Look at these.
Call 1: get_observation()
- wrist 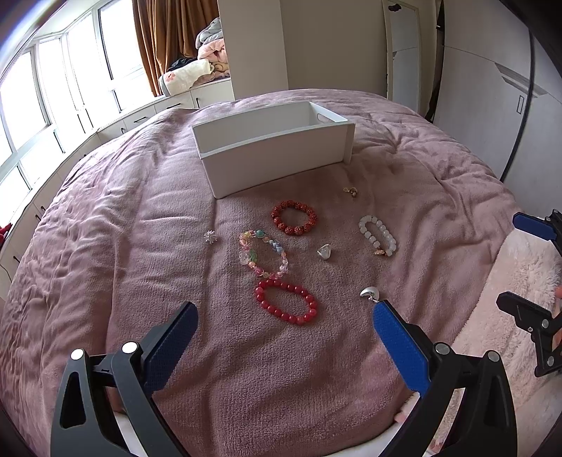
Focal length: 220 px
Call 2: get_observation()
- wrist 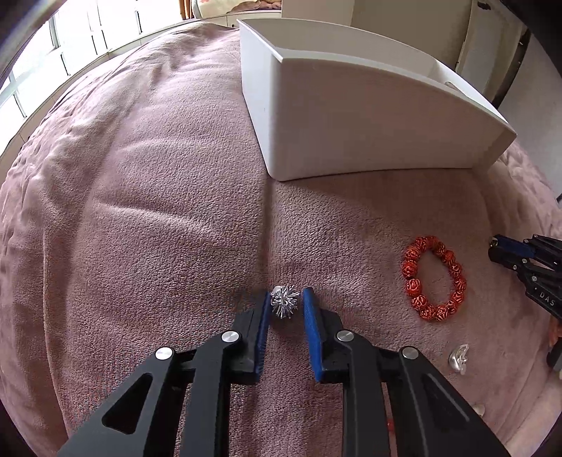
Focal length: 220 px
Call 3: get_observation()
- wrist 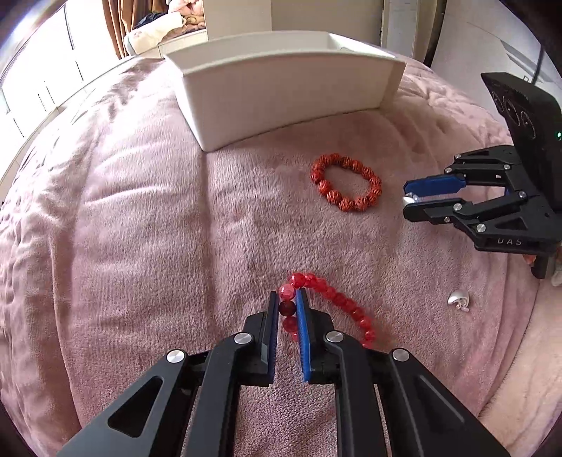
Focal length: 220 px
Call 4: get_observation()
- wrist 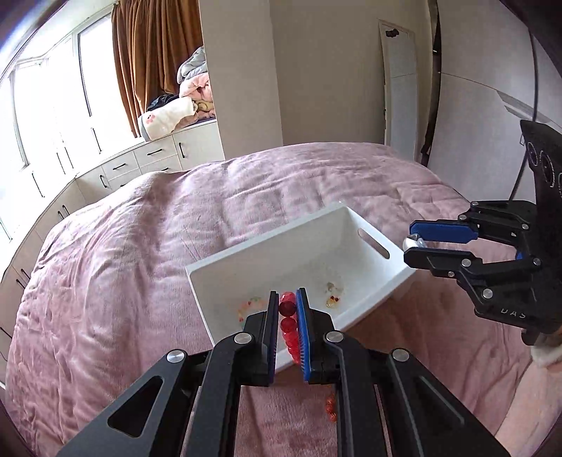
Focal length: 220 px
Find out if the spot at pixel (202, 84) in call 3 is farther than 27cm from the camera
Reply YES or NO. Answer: NO
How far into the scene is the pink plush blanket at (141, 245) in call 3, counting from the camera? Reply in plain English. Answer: The camera is separated from the pink plush blanket at (141, 245) in call 3 by 14.9cm.
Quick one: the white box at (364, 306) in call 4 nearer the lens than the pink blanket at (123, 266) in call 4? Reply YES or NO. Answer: YES
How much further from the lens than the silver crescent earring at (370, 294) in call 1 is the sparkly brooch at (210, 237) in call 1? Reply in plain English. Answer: Relative to the camera, the sparkly brooch at (210, 237) in call 1 is deeper than the silver crescent earring at (370, 294) in call 1 by 5.1cm.
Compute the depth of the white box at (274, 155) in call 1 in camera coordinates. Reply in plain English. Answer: Relative to the camera, the white box at (274, 155) in call 1 sits at a depth of 35.9cm.
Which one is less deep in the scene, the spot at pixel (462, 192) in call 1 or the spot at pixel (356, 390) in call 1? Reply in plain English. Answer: Measured from the camera, the closer of the spot at pixel (462, 192) in call 1 and the spot at pixel (356, 390) in call 1 is the spot at pixel (356, 390) in call 1.
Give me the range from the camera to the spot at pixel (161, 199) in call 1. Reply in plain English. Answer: The image puts the spot at pixel (161, 199) in call 1 at a depth of 38.2cm.
